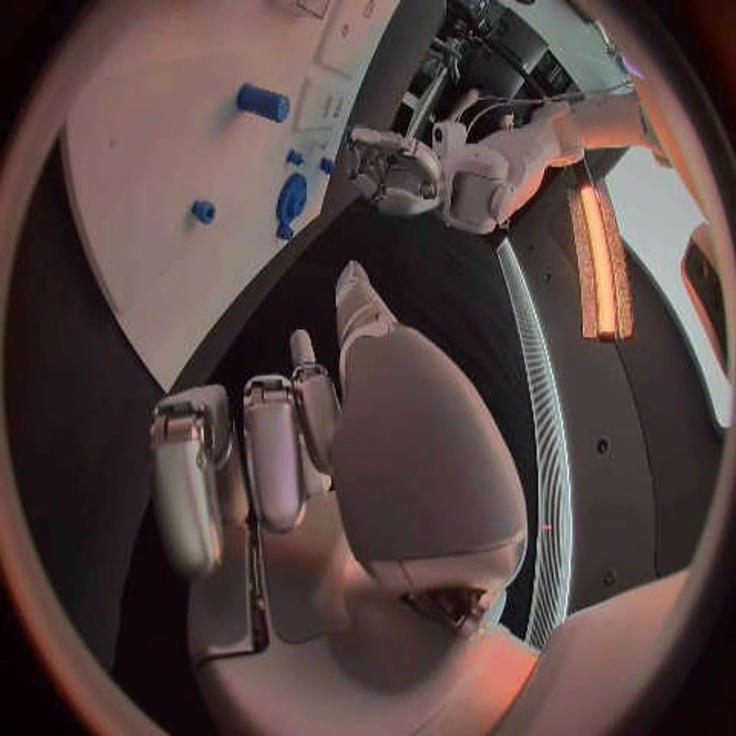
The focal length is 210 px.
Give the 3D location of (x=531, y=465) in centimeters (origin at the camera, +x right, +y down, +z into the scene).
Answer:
(104.0, 47.9, 96.0)

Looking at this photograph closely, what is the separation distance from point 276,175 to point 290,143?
0.04 meters

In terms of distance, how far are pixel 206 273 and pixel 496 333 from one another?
1658 mm

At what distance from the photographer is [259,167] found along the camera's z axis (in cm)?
15.6

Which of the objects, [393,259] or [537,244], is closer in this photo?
[393,259]

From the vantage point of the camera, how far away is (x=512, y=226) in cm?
216.6

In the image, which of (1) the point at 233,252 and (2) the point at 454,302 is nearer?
(1) the point at 233,252

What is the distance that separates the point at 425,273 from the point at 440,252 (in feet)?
1.35

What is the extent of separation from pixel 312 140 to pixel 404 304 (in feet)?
2.94

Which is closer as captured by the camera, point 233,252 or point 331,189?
point 233,252

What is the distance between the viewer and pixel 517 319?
63.70 inches

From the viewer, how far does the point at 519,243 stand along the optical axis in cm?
202.1

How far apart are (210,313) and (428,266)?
139.2 cm

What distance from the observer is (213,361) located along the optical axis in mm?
260

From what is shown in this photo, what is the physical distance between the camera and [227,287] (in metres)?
0.21

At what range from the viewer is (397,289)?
1.09m

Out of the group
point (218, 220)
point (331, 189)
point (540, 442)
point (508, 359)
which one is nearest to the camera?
point (218, 220)

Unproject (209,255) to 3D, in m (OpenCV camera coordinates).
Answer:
(-0.147, -0.087, 0.154)

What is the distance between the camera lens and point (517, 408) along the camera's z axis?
3.617 ft

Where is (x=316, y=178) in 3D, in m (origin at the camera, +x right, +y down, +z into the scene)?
(-0.078, -0.259, 0.289)

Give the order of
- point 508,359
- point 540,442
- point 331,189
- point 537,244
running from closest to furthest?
1. point 331,189
2. point 540,442
3. point 508,359
4. point 537,244

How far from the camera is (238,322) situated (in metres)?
0.29

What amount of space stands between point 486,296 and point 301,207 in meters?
1.74
